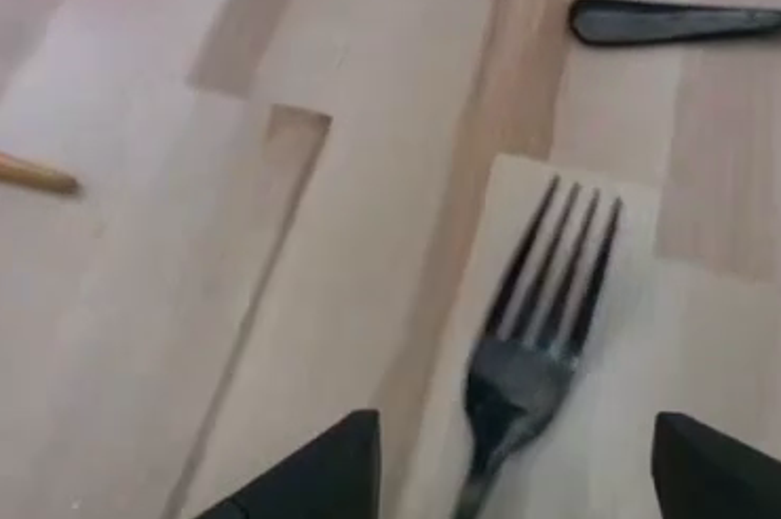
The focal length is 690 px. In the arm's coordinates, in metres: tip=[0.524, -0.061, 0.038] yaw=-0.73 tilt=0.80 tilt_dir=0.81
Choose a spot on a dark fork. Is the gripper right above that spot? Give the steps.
Dark fork: pixel (520, 366)
Spot straight below the gripper: (500, 490)
Offset right in the image ~ 0.005 m
Offset up in the image ~ 0.027 m
Image right, in the arm's axes = (cos(yaw), sin(yaw)) = (cos(-0.73), sin(-0.73)) = (0.745, -0.667)
Image up, in the arm's axes = (-sin(yaw), cos(yaw)) = (0.667, 0.745)
Move = offset right * image right + offset up * image up = 0.005 * (0.745, -0.667) + 0.027 * (0.667, 0.745) = (0.022, 0.017) m
Goal = tip + move = (0.524, -0.061) + (0.022, 0.017) = (0.546, -0.044) m
Length of the move = sqrt(0.022**2 + 0.017**2) = 0.028 m
Lined up (within 0.02 m)? 0.028 >= 0.02, so no
